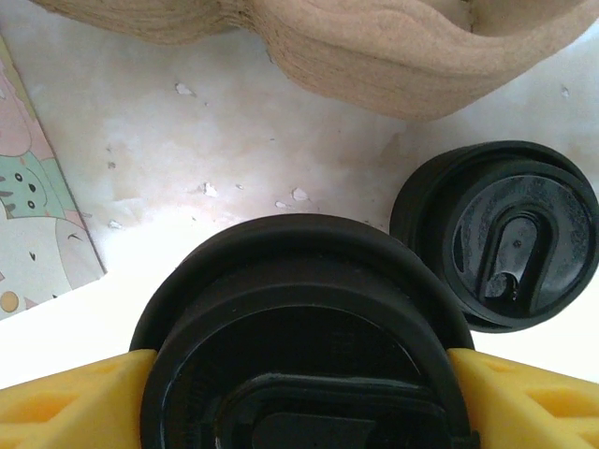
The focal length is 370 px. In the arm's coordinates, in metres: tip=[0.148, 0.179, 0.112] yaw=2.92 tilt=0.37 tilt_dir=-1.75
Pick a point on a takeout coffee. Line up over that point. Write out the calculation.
Takeout coffee: pixel (299, 310)
Going straight down, the gripper lands at: (302, 367)
Gap right in the image: about 0.000 m
Gap up in the image: about 0.021 m
Image right, in the arm's axes = (cos(yaw), sin(yaw)) = (cos(2.92), sin(2.92)) = (-0.976, 0.220)
Image up, in the arm's axes = (-sin(yaw), cos(yaw)) = (-0.220, -0.976)
Move = gap right * image right + gap up * image up = 0.000 * (-0.976, 0.220) + 0.021 * (-0.220, -0.976) = (-0.005, -0.020) m
New position = tip + move = (0.148, 0.179) + (-0.005, -0.020) = (0.143, 0.159) m
Distance to move = sqrt((-0.005)^2 + (-0.020)^2) = 0.021 m
Lined up before moving (within 0.02 m)? 0.021 >= 0.02, so no
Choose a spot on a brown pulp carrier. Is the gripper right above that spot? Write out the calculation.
Brown pulp carrier: pixel (393, 48)
Going straight down, the gripper lands at: (302, 367)
Gap right in the image: about 0.024 m
Gap up in the image: about 0.082 m
Image right, in the arm's axes = (cos(yaw), sin(yaw)) = (cos(2.92), sin(2.92)) = (-0.976, 0.220)
Image up, in the arm's axes = (-sin(yaw), cos(yaw)) = (-0.220, -0.976)
Move = gap right * image right + gap up * image up = 0.024 * (-0.976, 0.220) + 0.082 * (-0.220, -0.976) = (-0.041, -0.075) m
New position = tip + move = (0.148, 0.179) + (-0.041, -0.075) = (0.107, 0.104) m
Distance to move = sqrt((-0.041)^2 + (-0.075)^2) = 0.085 m
Lined up (within 0.02 m)? 0.085 >= 0.02, so no
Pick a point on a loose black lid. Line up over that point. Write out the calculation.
Loose black lid: pixel (501, 247)
Going straight down, the gripper lands at: (302, 367)
Gap right in the image: about 0.084 m
Gap up in the image: about 0.021 m
Image right, in the arm's axes = (cos(yaw), sin(yaw)) = (cos(2.92), sin(2.92)) = (-0.976, 0.220)
Image up, in the arm's axes = (-sin(yaw), cos(yaw)) = (-0.220, -0.976)
Move = gap right * image right + gap up * image up = 0.084 * (-0.976, 0.220) + 0.021 * (-0.220, -0.976) = (-0.087, -0.002) m
New position = tip + move = (0.148, 0.179) + (-0.087, -0.002) = (0.061, 0.177) m
Distance to move = sqrt((-0.087)^2 + (-0.002)^2) = 0.087 m
Lined up before moving (within 0.02 m)? 0.087 >= 0.02, so no
